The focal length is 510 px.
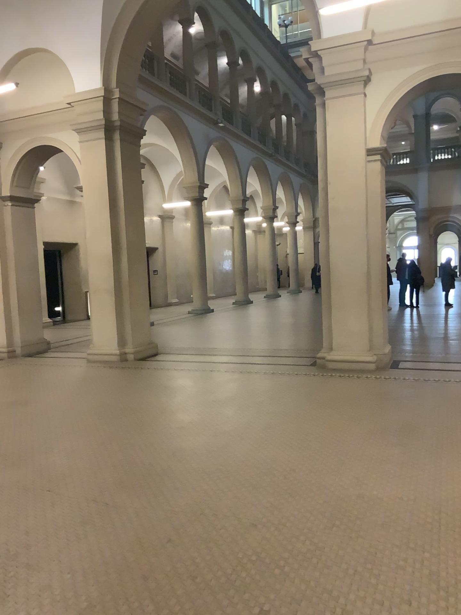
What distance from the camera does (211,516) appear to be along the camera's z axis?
3.19 m

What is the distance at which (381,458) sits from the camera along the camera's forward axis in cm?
400

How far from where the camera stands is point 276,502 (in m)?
3.35

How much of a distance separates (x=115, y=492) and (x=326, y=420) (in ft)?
7.36

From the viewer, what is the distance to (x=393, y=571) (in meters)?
2.57

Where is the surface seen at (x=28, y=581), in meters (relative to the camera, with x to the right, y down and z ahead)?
(-1.02, 1.43, 2.60)

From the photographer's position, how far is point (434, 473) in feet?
12.1

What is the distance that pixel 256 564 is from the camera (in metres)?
2.67

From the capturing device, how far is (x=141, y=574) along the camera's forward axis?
2.62 metres

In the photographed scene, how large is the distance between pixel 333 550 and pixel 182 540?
0.85 metres

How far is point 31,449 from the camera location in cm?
452

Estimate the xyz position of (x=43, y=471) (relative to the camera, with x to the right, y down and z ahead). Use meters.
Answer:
(-1.48, 1.35, 4.04)

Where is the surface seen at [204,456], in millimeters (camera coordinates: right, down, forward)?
(-209, 1282, 4199)

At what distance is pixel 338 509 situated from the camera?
3.23m
